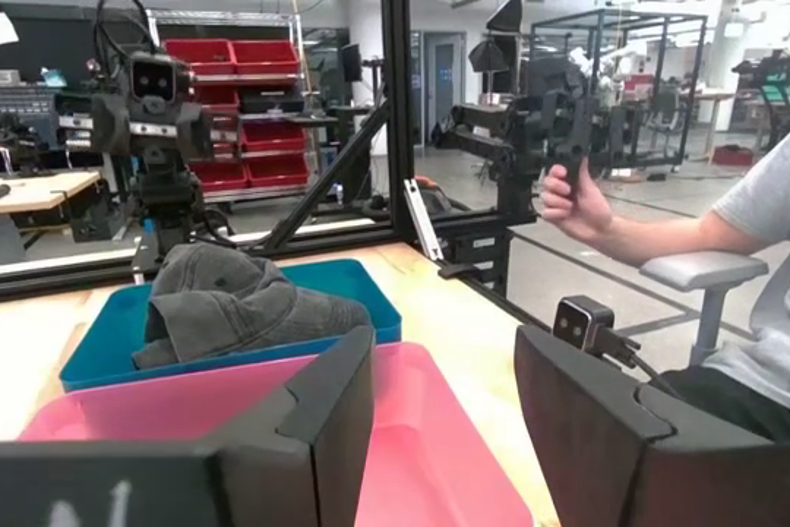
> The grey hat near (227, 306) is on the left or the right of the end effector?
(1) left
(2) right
1
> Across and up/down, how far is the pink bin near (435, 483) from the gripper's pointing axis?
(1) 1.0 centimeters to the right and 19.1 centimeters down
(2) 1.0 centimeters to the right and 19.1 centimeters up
1
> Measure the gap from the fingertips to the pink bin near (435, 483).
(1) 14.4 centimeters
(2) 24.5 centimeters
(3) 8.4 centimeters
2
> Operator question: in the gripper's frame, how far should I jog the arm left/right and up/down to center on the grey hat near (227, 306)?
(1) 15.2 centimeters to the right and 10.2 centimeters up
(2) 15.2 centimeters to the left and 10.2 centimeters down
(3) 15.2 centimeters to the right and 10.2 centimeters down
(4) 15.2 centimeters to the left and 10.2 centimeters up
2
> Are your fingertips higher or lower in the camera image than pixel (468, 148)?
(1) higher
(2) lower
2
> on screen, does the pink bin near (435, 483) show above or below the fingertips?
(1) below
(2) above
1
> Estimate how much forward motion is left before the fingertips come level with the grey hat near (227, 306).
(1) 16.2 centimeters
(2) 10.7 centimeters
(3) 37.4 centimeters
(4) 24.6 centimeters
4
